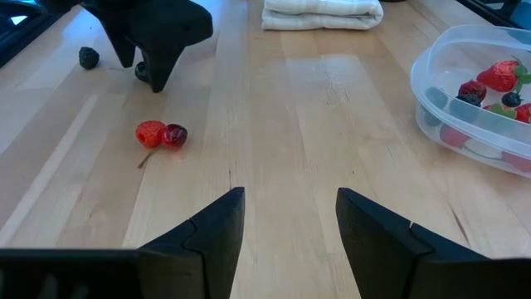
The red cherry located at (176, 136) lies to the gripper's left.
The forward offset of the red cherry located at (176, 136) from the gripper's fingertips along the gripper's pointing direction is 129 mm.
